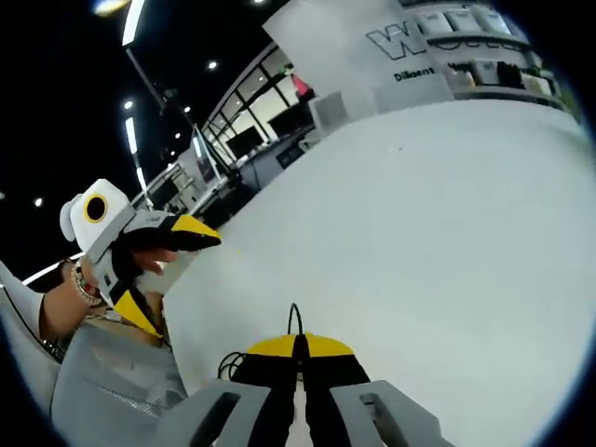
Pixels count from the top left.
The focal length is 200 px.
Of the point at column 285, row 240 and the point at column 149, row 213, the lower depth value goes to the point at column 149, row 213.
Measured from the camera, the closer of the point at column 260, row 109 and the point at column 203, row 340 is the point at column 203, row 340.
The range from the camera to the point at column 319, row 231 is 30 cm.
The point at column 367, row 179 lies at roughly 35 cm from the camera.
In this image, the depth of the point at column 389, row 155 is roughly 38 cm.
